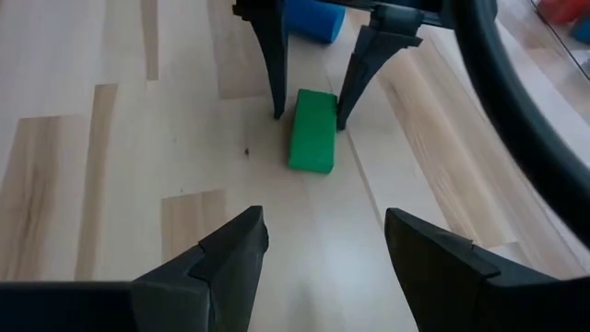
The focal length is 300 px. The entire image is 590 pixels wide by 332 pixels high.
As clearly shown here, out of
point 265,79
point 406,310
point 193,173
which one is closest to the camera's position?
point 406,310

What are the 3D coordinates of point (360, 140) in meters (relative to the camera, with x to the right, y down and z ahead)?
(0.046, -0.020, 0.223)

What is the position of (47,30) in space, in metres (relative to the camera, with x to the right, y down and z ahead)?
(-0.202, -0.110, 0.239)

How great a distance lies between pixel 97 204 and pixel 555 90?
386 mm

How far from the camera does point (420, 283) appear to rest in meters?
0.082

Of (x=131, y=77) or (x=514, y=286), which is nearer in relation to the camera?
(x=514, y=286)

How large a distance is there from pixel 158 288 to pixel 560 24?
1.500ft

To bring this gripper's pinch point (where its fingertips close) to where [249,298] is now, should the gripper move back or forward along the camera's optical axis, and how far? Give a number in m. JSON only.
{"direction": "back", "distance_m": 0.024}

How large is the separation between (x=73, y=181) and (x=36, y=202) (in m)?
0.021

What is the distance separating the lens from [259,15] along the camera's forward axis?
167 mm

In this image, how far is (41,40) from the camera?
0.233 m

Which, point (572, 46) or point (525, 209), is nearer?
point (525, 209)

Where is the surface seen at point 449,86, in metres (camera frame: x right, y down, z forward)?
(0.133, -0.072, 0.264)

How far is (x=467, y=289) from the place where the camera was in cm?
6.3

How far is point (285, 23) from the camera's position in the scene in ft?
0.588

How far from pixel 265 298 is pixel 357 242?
0.063 meters

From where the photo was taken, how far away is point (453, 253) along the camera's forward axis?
0.070 metres

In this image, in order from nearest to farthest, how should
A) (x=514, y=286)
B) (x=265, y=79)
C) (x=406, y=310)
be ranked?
(x=514, y=286) < (x=406, y=310) < (x=265, y=79)

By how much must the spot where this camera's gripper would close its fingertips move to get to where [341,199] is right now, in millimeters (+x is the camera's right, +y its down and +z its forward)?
(17, 2, 88)

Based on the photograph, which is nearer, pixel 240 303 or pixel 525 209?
pixel 240 303

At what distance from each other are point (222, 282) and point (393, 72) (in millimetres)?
249

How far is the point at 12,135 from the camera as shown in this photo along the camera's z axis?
0.191 meters

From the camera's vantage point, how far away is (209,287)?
0.058 meters

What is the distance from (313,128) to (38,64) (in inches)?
8.31

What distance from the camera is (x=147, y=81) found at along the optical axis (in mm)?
226

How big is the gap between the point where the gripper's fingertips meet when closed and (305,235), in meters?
0.076

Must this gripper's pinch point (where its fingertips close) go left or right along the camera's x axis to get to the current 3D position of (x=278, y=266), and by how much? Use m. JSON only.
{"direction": "left", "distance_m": 0.022}
